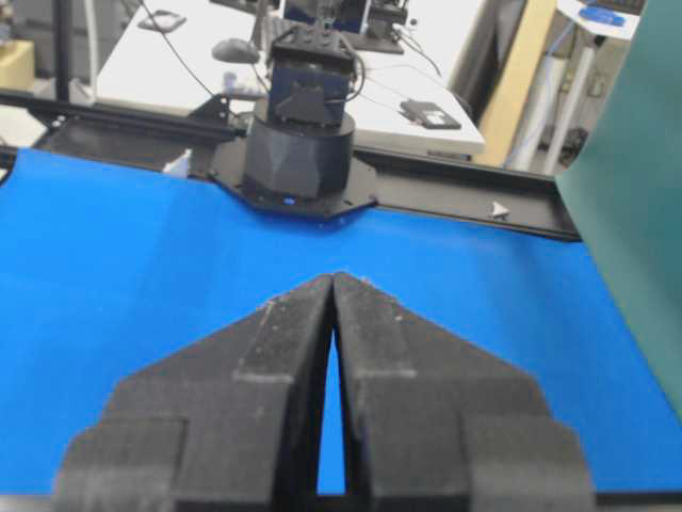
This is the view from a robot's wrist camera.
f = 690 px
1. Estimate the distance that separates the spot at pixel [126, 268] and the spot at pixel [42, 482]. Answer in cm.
about 24.3 centimeters
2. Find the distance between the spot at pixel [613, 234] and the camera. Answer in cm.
about 73.1 centimeters
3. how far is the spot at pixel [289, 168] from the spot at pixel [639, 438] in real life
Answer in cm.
about 43.6 centimeters
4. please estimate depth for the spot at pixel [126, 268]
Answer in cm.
about 63.1 centimeters
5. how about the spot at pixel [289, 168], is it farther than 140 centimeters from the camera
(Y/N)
N
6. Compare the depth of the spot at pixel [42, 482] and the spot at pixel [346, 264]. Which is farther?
the spot at pixel [346, 264]
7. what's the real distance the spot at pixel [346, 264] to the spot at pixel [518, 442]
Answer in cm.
about 62.7 centimeters
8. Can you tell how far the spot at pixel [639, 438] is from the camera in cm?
about 56.3 centimeters
